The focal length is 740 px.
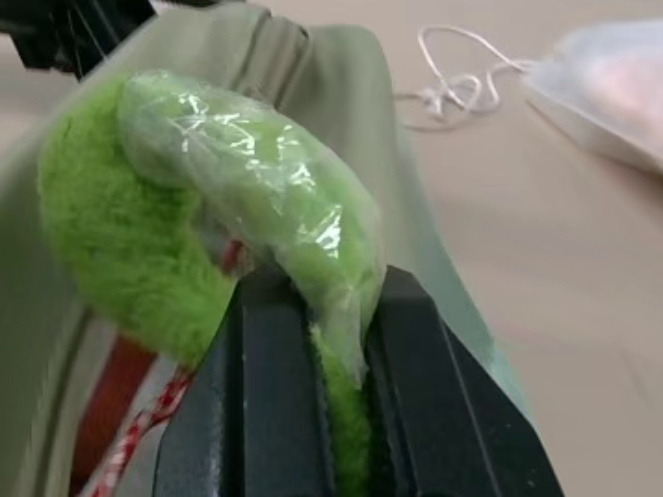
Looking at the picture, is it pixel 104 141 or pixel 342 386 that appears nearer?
pixel 342 386

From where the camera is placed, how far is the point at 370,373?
7.1cm

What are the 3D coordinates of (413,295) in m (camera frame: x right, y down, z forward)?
(0.008, 0.005, 0.078)

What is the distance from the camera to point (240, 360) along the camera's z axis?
0.07 m

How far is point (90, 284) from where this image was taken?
106 millimetres

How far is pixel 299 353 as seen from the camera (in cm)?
6.8

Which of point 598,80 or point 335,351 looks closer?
point 335,351

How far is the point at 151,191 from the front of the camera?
10.1cm

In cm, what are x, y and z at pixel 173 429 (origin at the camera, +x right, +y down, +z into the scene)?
(-1.4, 1.6, 6.5)

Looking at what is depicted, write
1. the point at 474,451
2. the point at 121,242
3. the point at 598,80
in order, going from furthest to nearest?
the point at 598,80 > the point at 121,242 > the point at 474,451

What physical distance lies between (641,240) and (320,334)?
37.7 cm

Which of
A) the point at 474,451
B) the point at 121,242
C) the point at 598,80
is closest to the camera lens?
the point at 474,451

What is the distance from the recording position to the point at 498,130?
456mm

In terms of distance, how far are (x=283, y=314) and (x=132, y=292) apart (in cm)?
3.6

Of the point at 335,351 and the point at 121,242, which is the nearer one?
the point at 335,351

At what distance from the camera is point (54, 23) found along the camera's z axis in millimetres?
236

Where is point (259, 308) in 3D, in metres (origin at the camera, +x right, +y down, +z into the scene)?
(-0.007, 0.006, 0.073)

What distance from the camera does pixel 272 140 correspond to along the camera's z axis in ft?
0.28

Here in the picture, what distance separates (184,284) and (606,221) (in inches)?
14.23

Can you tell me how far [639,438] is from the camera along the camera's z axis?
0.32 m

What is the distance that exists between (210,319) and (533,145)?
15.40 inches
